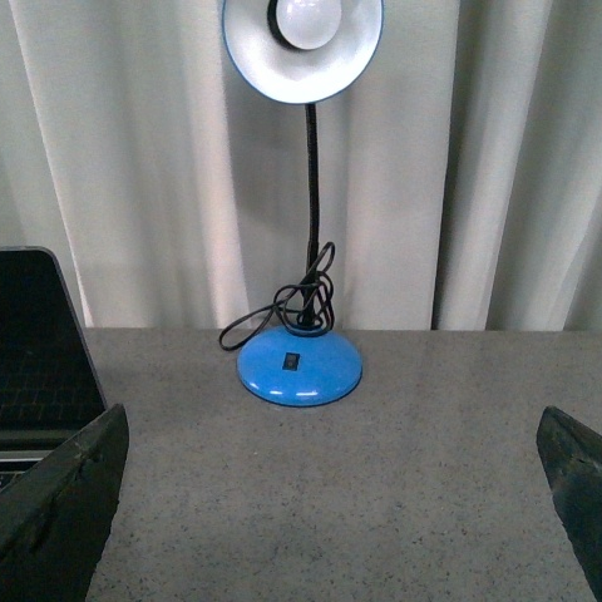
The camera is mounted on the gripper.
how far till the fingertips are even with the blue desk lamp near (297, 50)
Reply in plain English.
The blue desk lamp near (297, 50): 0.342 m.
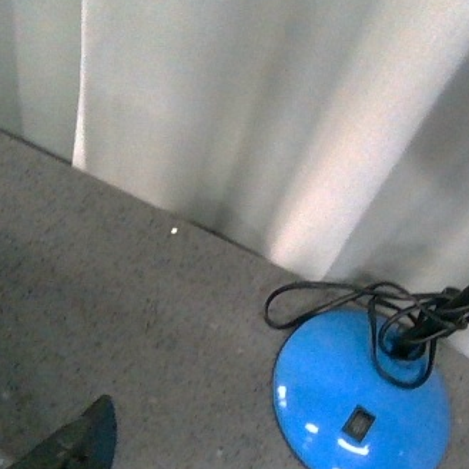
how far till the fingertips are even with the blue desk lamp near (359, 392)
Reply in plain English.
The blue desk lamp near (359, 392): 0.221 m.
